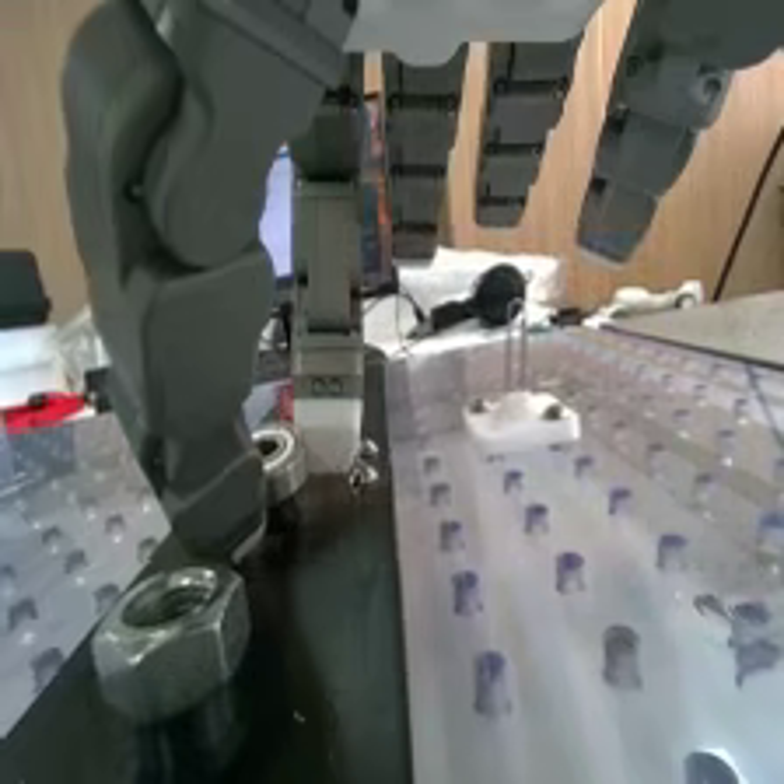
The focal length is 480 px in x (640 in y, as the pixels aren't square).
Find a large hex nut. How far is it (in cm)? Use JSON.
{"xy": [176, 638], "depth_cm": 6.2}
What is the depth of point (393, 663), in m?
0.080
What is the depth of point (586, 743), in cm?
7.1
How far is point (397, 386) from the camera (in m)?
0.316
